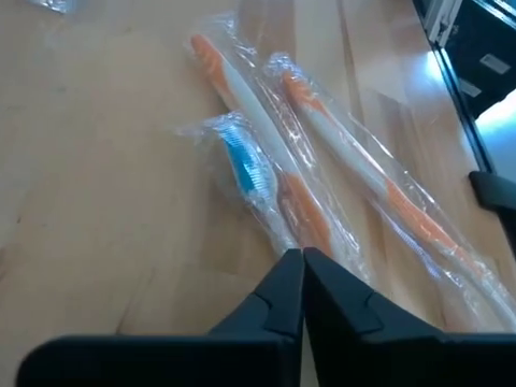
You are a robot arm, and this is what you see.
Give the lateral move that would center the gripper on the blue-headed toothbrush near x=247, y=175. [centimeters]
1.9 left
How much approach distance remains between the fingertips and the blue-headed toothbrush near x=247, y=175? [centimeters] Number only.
2.4
